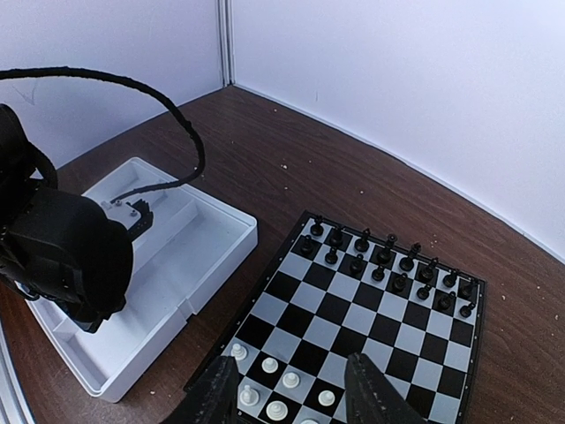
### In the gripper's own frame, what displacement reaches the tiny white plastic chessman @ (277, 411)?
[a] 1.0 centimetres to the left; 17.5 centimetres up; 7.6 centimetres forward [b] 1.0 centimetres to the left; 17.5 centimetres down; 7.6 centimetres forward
b

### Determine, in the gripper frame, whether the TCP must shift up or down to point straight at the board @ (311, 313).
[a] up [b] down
b

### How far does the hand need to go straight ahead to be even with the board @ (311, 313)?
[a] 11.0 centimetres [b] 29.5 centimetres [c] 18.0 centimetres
c

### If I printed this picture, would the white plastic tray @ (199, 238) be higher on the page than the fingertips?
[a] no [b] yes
b

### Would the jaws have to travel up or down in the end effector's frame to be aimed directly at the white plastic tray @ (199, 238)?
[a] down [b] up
a

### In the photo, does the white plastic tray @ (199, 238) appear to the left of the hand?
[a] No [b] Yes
b

